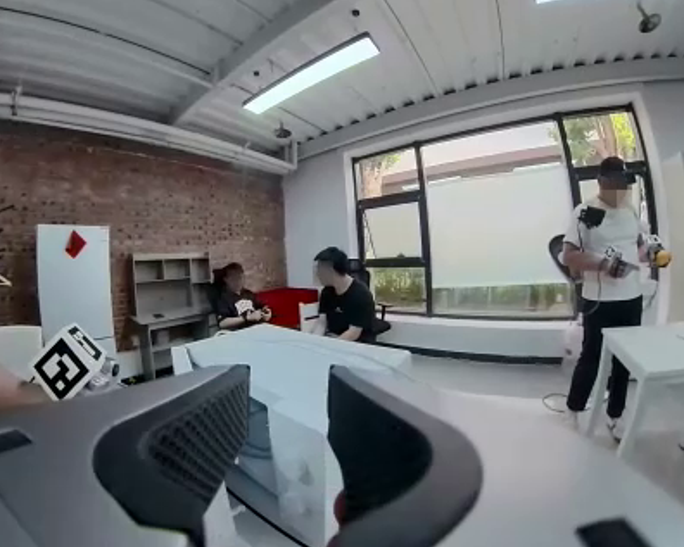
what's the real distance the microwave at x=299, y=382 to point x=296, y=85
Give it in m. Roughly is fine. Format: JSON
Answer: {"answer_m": 2.1}
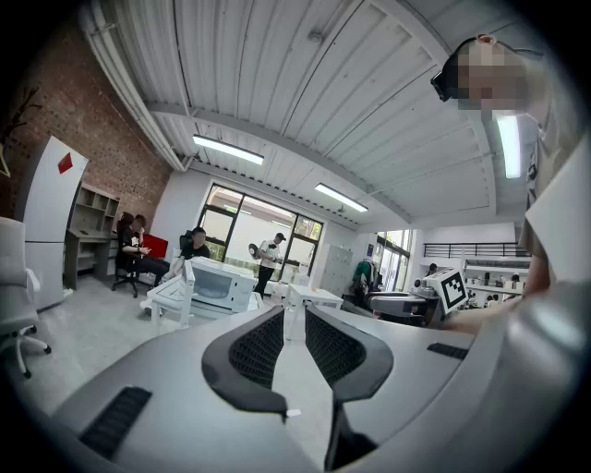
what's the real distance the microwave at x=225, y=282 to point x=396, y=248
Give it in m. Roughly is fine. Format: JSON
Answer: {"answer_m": 7.3}
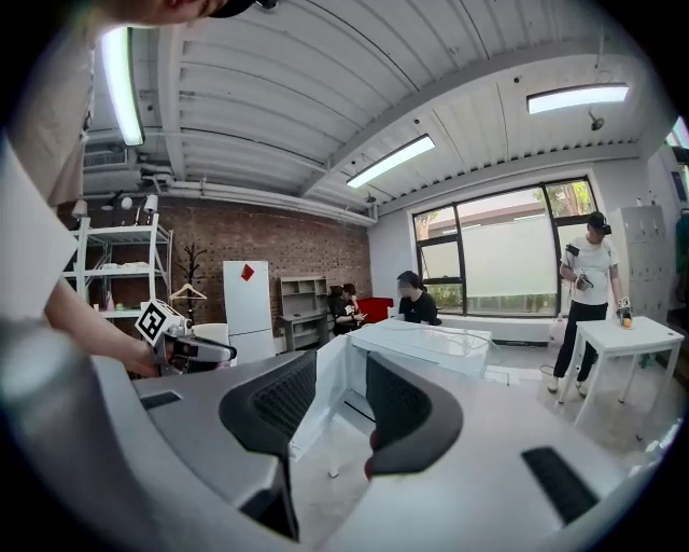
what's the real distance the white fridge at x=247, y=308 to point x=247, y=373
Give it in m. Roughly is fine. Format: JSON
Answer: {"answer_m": 2.1}
